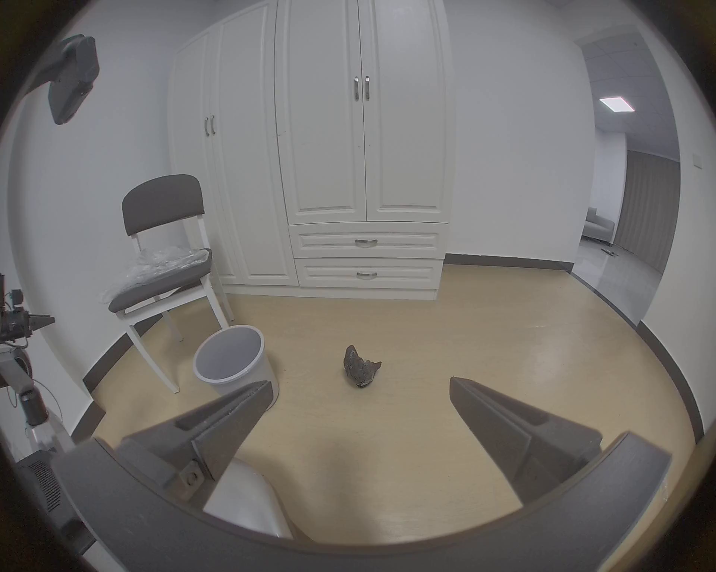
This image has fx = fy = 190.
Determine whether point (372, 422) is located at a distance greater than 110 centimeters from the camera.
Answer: No
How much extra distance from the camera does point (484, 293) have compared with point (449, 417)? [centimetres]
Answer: It's 61.8 centimeters deeper.
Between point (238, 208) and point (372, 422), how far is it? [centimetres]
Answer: I get 116.2 centimeters.
